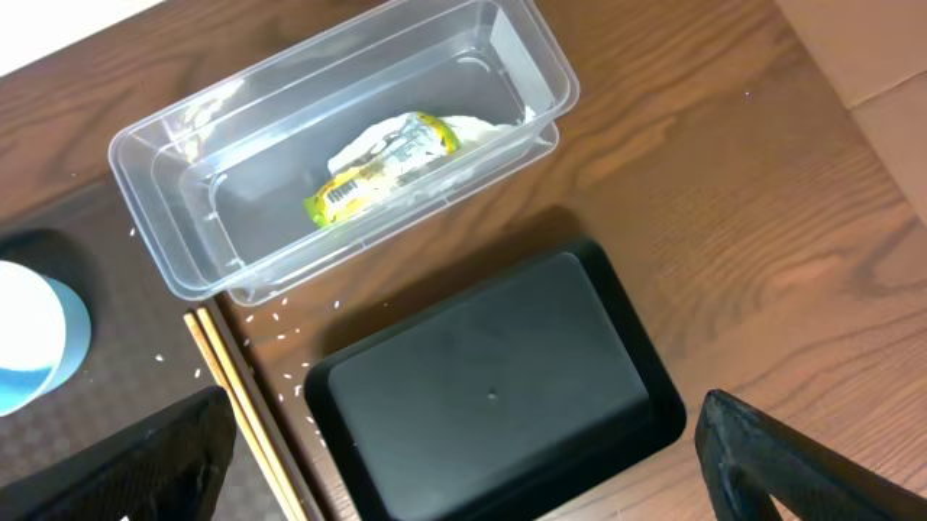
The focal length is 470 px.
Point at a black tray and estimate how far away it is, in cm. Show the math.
Position in the image: (487, 407)
Edge pixels: (343, 479), (645, 334)
Size in the image = sqrt((645 - 343)**2 + (479 - 334)**2) = 335 px
Real size ~ 27.8 cm
Depth = focal length * real size / size in the image = 470 * 27.8 / 335 = 39.0 cm
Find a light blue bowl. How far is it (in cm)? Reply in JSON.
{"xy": [23, 384], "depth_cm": 38.4}
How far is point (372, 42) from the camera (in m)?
0.380
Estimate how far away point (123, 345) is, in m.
0.399
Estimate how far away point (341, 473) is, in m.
0.374
